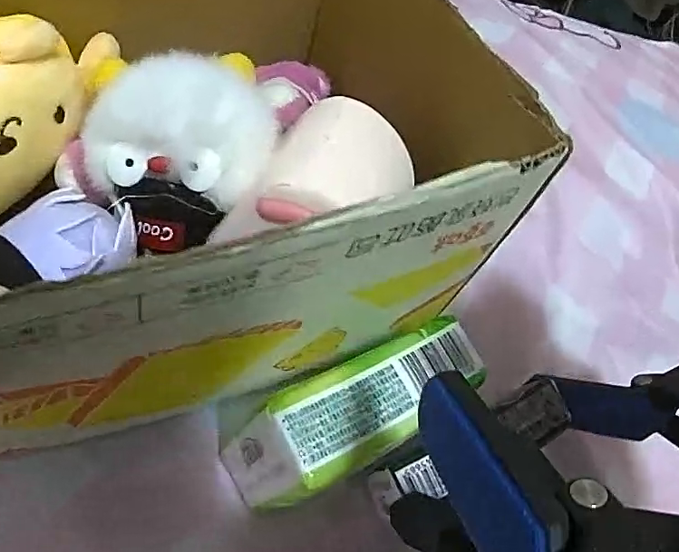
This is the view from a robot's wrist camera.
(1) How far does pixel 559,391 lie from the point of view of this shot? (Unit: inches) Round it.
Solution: roughly 7 in
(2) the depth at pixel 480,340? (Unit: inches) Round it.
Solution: roughly 9 in
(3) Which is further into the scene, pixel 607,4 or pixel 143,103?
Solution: pixel 607,4
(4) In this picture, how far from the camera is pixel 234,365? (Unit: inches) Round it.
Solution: roughly 6 in
